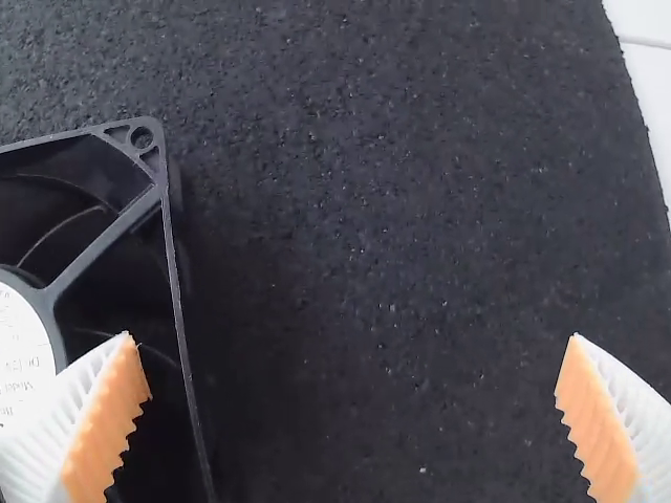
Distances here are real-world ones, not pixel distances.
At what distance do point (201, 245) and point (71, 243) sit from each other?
0.04m

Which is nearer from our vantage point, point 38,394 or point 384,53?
point 38,394

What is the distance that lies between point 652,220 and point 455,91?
7.9 centimetres

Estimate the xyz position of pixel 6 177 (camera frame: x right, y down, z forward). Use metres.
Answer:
(-0.082, -0.021, 0.116)

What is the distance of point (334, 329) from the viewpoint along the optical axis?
14.5cm

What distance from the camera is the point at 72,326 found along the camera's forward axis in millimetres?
112

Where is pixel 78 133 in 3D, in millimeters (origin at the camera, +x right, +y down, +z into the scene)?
(-57, -28, 109)

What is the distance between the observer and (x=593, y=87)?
0.17 meters

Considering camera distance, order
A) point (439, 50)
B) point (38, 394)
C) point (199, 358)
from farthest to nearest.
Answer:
point (439, 50), point (199, 358), point (38, 394)

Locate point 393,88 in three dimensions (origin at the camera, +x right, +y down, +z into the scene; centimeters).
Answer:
(1.4, -5.1, 16.0)

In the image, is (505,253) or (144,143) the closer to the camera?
(144,143)

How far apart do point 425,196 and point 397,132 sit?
2.0 cm

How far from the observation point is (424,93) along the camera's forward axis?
161 mm

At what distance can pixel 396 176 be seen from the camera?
15.5cm

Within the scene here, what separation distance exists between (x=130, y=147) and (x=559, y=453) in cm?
13.8

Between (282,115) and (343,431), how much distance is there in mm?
85

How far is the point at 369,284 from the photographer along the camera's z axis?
149 mm

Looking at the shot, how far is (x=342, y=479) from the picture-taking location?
0.14 meters

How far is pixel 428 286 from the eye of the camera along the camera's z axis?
0.15 metres

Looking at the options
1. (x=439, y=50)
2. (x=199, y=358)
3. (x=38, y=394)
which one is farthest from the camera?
(x=439, y=50)

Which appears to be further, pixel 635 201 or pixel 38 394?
pixel 635 201

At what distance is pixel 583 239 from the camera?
0.529 ft
